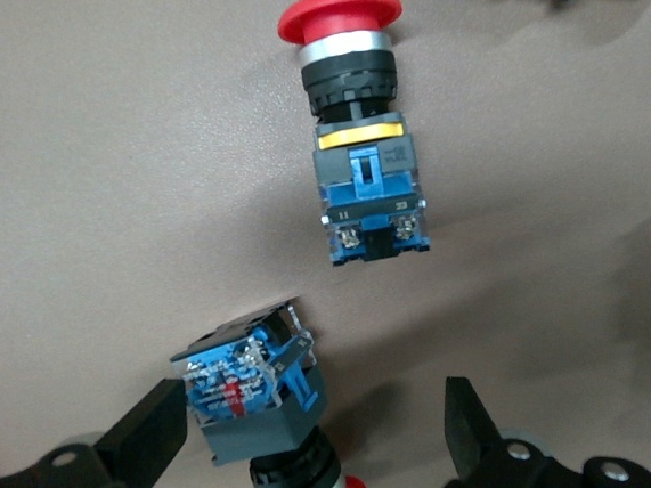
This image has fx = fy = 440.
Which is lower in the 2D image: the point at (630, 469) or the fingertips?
the point at (630, 469)
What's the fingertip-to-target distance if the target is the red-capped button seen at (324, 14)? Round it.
5 in
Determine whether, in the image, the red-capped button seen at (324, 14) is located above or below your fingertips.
above
